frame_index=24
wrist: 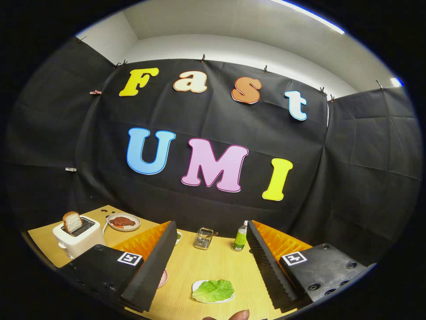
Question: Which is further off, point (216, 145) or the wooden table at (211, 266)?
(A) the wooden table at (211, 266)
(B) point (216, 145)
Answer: B

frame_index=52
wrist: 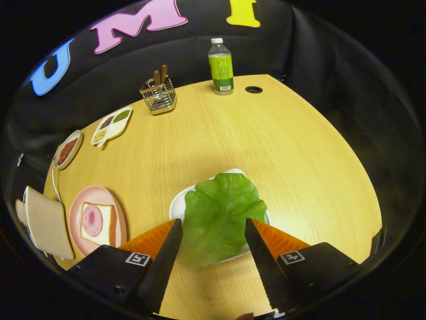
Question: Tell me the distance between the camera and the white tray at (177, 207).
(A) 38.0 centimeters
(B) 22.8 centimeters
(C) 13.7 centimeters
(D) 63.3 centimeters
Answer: B

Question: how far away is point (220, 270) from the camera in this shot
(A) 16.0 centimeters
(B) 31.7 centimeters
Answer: A

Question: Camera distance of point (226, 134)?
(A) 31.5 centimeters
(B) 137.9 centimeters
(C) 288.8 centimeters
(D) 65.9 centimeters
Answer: A

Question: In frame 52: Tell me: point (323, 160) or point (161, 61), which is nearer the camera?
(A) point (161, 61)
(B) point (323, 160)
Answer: B

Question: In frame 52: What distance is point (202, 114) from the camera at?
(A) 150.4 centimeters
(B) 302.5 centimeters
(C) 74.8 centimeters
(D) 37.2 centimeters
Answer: D

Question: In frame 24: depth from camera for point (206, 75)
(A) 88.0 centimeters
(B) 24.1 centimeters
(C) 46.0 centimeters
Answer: A

